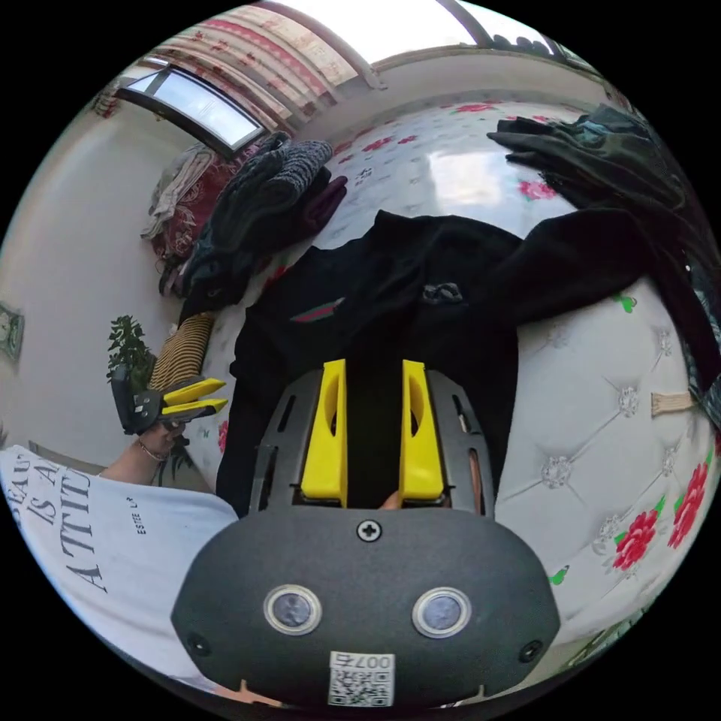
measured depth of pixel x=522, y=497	194mm
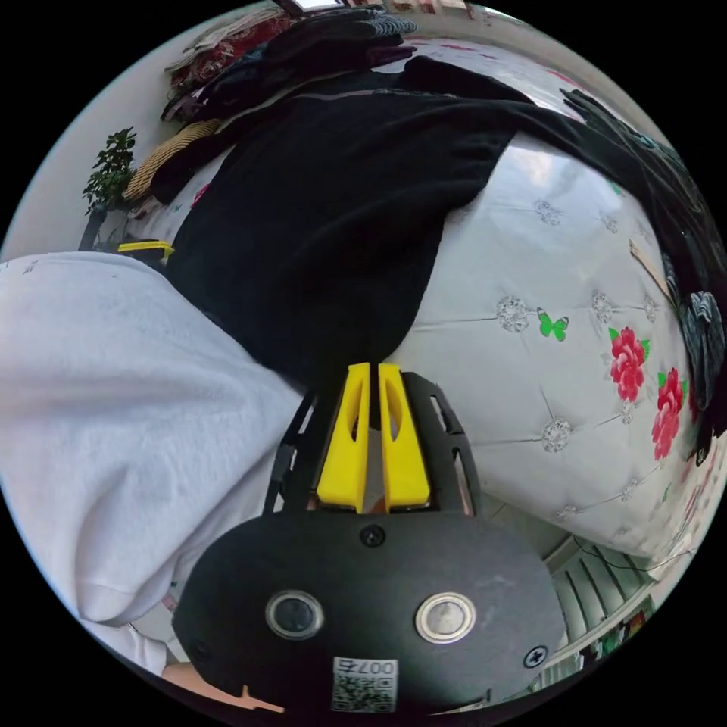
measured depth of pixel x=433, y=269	226mm
